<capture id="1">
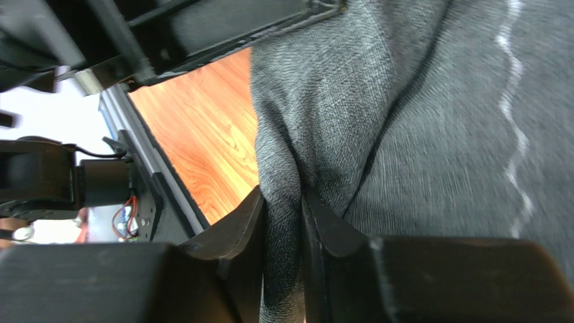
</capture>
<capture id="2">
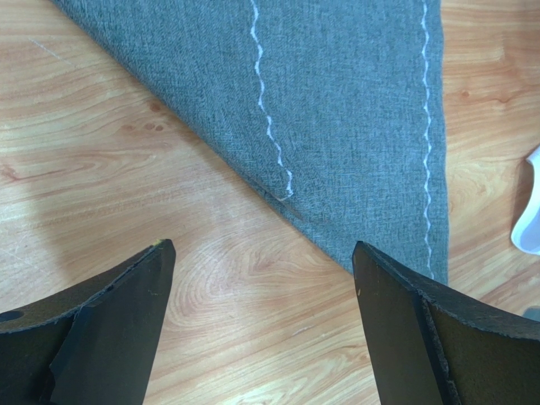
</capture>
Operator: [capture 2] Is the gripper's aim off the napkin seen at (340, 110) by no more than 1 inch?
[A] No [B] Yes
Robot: [A] No
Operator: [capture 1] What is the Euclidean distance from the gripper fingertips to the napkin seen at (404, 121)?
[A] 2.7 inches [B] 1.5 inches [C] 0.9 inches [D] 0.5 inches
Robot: [A] 2.7 inches
